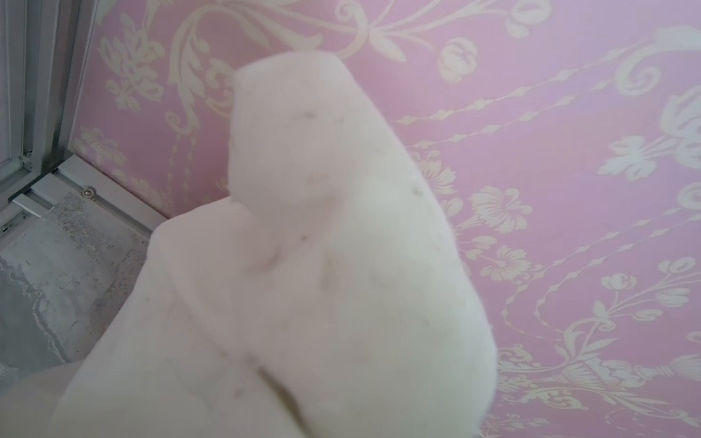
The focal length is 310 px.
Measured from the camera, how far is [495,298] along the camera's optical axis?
333 mm

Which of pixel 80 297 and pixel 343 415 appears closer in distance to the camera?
pixel 343 415

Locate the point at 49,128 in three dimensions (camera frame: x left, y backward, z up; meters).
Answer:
(0.290, -0.298, 0.082)

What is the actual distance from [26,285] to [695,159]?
0.503 meters

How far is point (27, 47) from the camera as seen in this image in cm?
21.7

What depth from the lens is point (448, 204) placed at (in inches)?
10.31

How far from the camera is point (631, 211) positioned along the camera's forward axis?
0.223 metres

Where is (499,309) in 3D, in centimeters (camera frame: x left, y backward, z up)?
(-15.8, -34.5, -8.8)

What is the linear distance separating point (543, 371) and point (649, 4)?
0.397 m

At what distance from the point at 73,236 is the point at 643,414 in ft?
2.255

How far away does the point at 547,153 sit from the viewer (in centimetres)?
20.9

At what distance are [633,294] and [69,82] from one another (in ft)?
1.695

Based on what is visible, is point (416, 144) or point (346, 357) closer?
point (346, 357)

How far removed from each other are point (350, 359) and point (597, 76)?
19.2 cm

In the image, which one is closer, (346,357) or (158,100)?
(346,357)

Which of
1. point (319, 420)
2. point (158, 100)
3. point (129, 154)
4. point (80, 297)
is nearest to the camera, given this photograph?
point (319, 420)

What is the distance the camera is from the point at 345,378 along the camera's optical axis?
0.276 ft

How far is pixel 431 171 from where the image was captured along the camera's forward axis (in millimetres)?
243

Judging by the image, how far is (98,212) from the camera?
328 mm

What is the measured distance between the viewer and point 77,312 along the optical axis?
0.966 ft

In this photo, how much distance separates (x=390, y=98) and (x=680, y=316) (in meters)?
0.313

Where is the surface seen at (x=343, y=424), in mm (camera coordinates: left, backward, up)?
(2, -71, -40)

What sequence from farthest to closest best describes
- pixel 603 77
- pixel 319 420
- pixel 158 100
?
pixel 158 100 → pixel 603 77 → pixel 319 420
